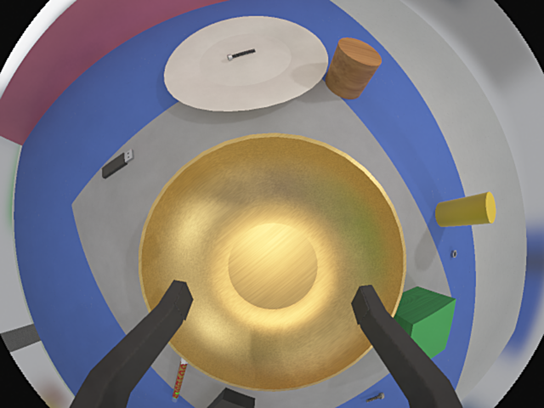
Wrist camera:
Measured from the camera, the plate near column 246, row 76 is 17.9 centimetres away.
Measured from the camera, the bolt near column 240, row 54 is 17.9 centimetres away.
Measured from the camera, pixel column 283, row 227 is 15.8 centimetres away.
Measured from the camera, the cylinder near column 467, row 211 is 11.8 centimetres away.
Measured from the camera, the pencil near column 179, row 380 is 12.8 centimetres away.
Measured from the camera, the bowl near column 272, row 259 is 15.5 centimetres away.
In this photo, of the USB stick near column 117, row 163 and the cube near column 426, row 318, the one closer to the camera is the cube.
